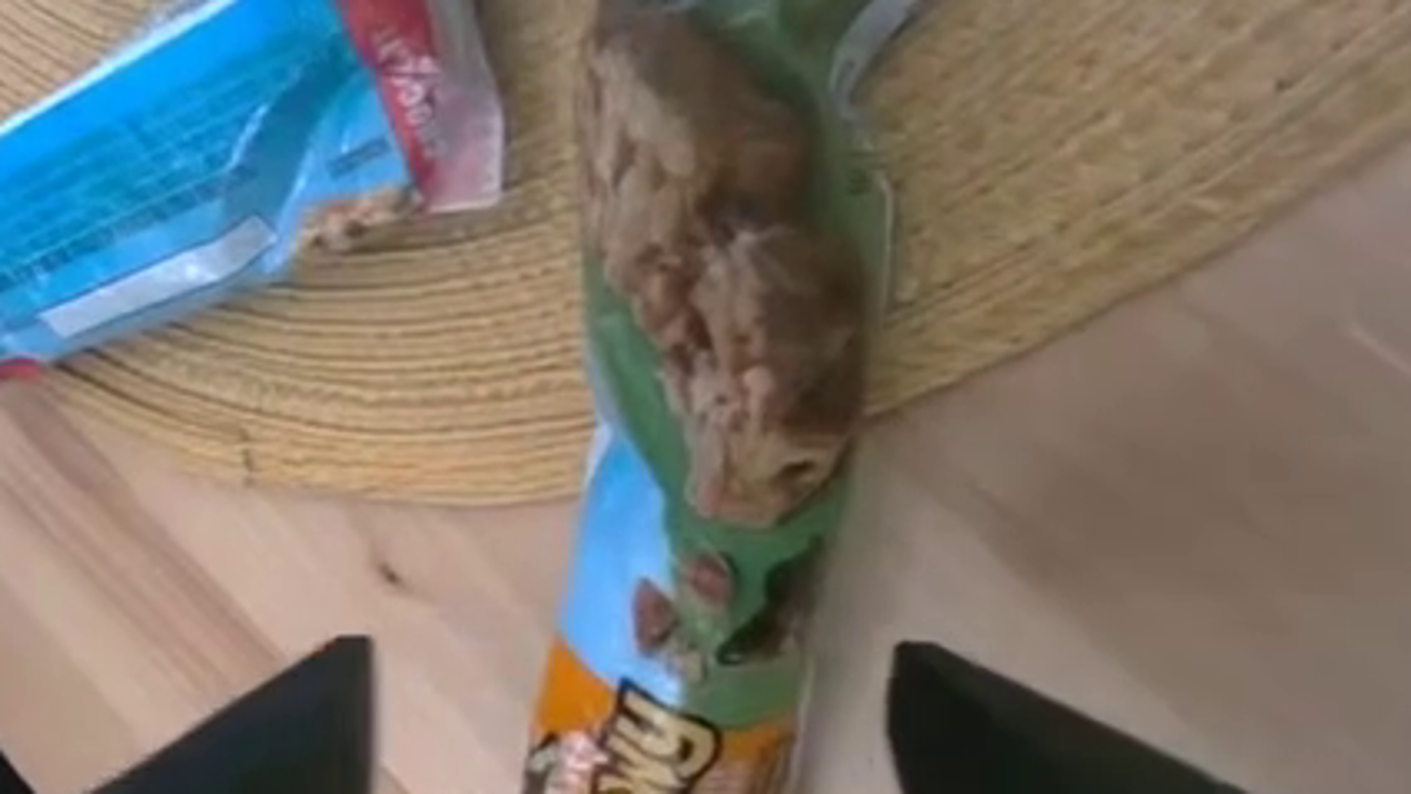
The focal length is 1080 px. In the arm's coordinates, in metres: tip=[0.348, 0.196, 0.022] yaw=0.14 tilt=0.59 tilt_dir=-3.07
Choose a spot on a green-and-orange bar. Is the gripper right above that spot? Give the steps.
Green-and-orange bar: pixel (705, 539)
Spot straight below the gripper: (671, 673)
Gap right in the picture ≈ 0.003 m
Gap up in the picture ≈ 0.015 m
Picture right, in the arm's axes = (cos(yaw), sin(yaw)) = (cos(0.14), sin(0.14)) = (0.990, 0.140)
Picture up, in the arm's axes = (-sin(yaw), cos(yaw)) = (-0.140, 0.990)
Move = gap right × picture right + gap up × picture up = 0.003 × (0.990, 0.140) + 0.015 × (-0.140, 0.990) = (0.001, 0.015) m
New position = tip + move = (0.348, 0.196) + (0.001, 0.015) = (0.349, 0.211) m
Distance to move = √(0.001² + 0.015²) = 0.015 m
Lined up (within 0.02 m)? 0.015 < 0.02, so yes
